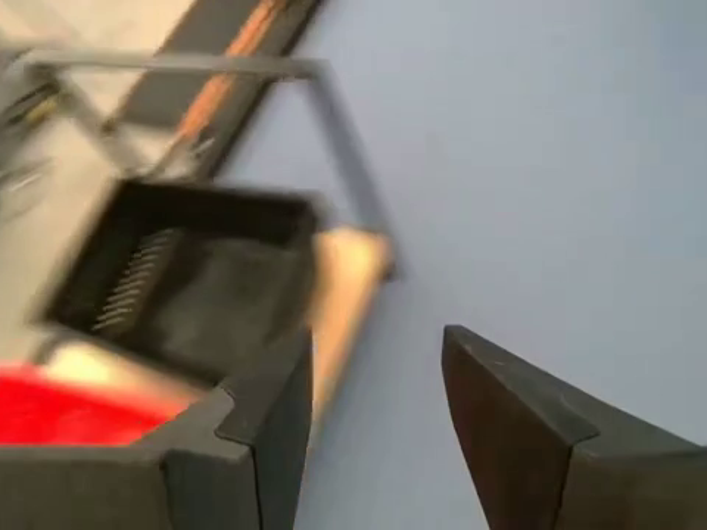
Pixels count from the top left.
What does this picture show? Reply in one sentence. It is a blurry gripper's-eye view of a black open container on a light wood-coloured piece, next to a plain blue-grey surface.
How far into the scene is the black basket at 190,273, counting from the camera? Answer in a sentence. The range from the camera to the black basket at 190,273 is 316mm.
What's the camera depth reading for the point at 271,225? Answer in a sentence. The point at 271,225 sits 284mm from the camera.
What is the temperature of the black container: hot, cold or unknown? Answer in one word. Unknown
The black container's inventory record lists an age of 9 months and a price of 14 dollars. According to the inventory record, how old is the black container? The record says it is 9 months old.
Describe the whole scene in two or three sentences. Two dark gripper fingers reach in from the bottom of a blurry view, over a plain blue-grey surface. On the left, a black open container sits on a light wood-coloured piece beside a grey bar-like frame. Something bright red shows at the lower left edge.
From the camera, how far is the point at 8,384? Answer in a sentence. The z-distance from the camera to the point at 8,384 is 255mm.
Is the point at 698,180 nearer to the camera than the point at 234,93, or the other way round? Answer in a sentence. Of the two, the point at 234,93 and the point at 698,180, the one nearest the camera is the point at 698,180.
